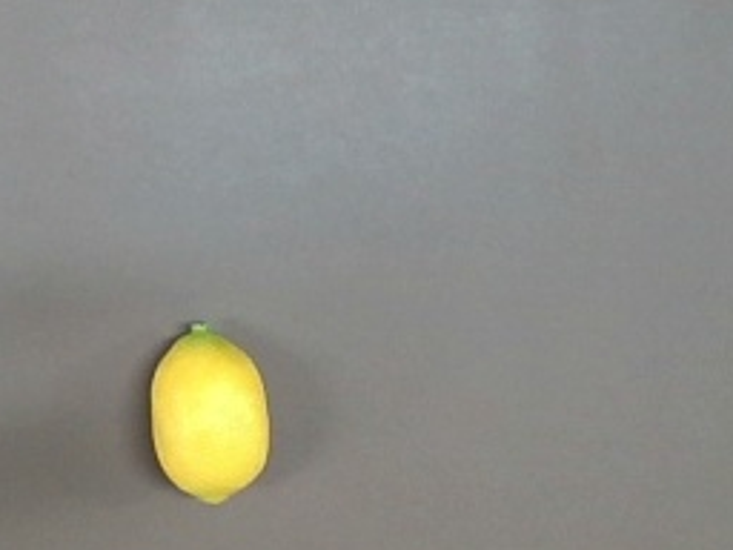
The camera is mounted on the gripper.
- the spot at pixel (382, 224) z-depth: 24.1 inches
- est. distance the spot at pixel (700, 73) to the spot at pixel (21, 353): 15.8 inches
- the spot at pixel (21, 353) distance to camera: 23.1 inches
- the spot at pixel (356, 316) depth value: 24.3 inches
